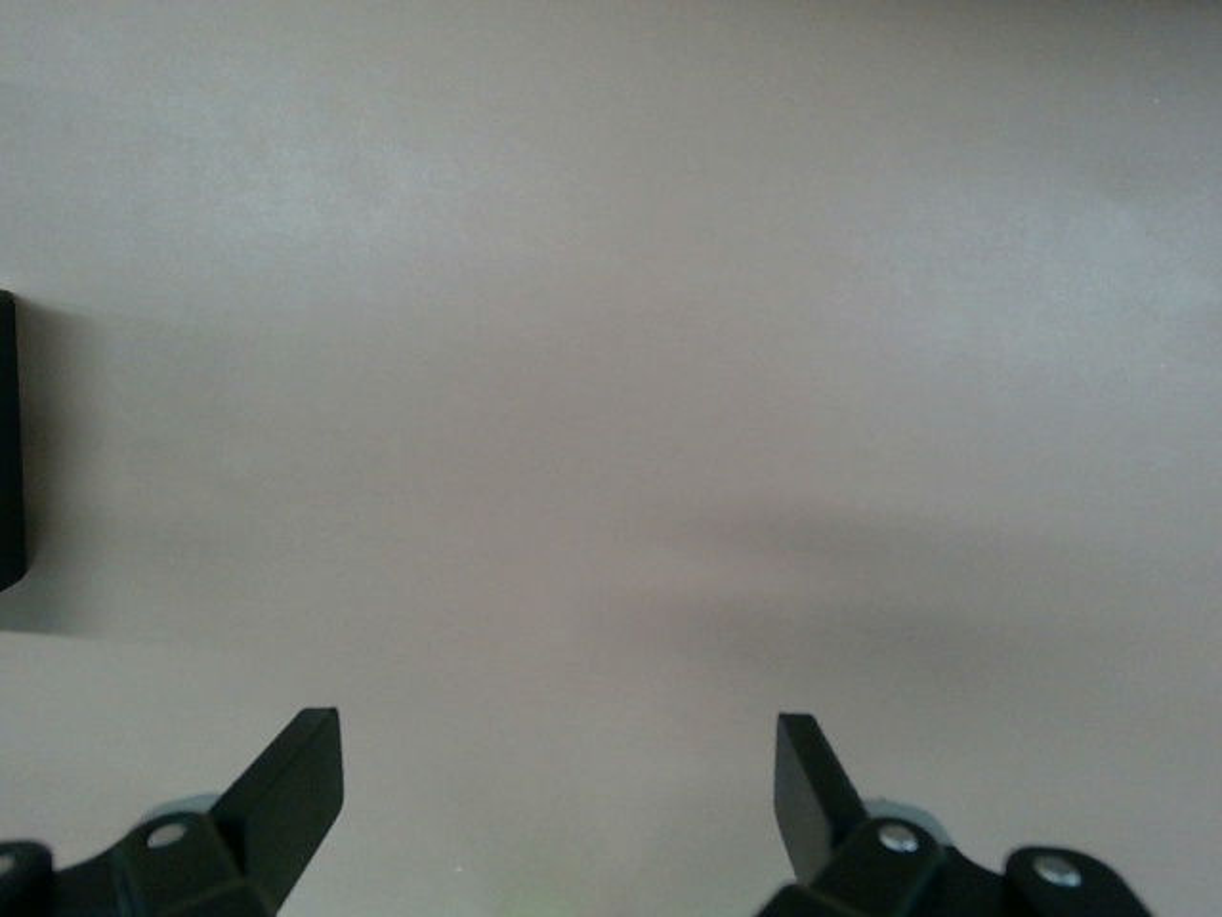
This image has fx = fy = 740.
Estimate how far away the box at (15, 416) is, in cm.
55.3
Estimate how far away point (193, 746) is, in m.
0.596
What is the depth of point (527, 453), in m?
0.566
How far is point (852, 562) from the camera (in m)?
0.587
